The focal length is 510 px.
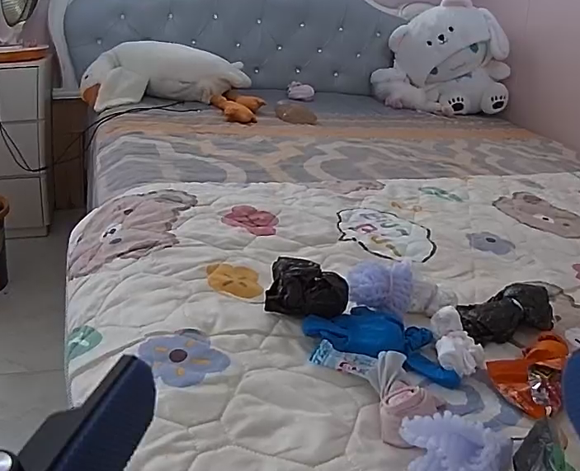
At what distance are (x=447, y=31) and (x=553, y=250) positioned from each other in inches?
67.41

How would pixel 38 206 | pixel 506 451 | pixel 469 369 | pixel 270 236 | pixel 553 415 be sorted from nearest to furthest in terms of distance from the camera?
1. pixel 506 451
2. pixel 553 415
3. pixel 469 369
4. pixel 270 236
5. pixel 38 206

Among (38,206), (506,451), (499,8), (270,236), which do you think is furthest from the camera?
(499,8)

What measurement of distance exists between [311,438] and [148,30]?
6.584 feet

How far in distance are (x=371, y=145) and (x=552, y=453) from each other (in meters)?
1.254

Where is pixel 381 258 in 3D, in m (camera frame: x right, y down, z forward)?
(0.123, 0.032, 0.678)

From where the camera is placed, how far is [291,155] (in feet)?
4.114

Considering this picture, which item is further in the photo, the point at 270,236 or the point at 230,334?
the point at 270,236

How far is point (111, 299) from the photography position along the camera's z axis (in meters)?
0.516

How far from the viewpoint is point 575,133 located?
1.920 meters

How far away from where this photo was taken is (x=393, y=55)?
2.393m

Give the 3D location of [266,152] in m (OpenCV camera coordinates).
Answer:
(-0.062, -0.208, 1.263)

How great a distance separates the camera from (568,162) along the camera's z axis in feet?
5.214

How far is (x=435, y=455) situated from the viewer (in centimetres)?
29.0

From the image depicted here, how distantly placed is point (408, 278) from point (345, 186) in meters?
0.457

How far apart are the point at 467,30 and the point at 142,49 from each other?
1444 mm

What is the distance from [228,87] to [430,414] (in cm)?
174.2

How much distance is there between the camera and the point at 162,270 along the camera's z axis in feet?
1.844

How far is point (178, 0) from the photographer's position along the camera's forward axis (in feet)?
6.495

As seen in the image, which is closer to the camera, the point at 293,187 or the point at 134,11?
the point at 293,187

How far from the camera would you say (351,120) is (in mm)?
1836

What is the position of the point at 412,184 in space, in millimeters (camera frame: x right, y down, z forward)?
(254, -107, 1036)

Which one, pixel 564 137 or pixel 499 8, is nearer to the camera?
pixel 564 137
